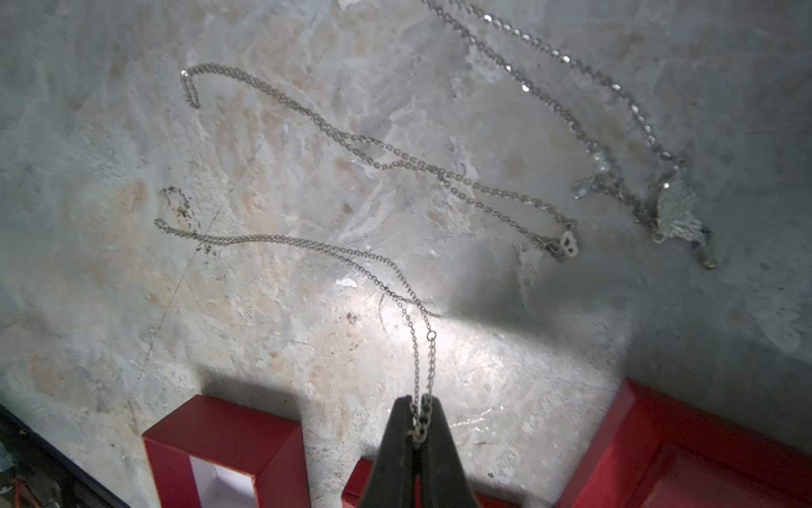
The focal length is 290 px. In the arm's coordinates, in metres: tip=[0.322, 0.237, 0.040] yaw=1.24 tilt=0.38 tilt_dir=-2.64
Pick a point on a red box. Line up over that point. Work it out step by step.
Red box: at (224, 452)
Going straight down, the gripper lands at: (437, 356)
Error right in the picture: about -0.102 m
Error up in the picture: about -0.052 m
Picture right, in the arm's axes = (cos(yaw), sin(yaw)) = (cos(1.24), sin(1.24)) = (0.325, 0.946)
Picture up, in the arm's axes = (-sin(yaw), cos(yaw)) = (-0.946, 0.325)
Move = error right * picture right + error up * picture up = -0.102 * (0.325, 0.946) + (-0.052) * (-0.946, 0.325) = (0.016, -0.113) m
Goal = tip + move = (0.322, 0.237) + (0.016, -0.113) = (0.338, 0.124) m
Length of the move = sqrt(0.016^2 + (-0.113)^2) = 0.114 m
Lined up before moving (within 0.02 m)? 0.114 >= 0.02, so no
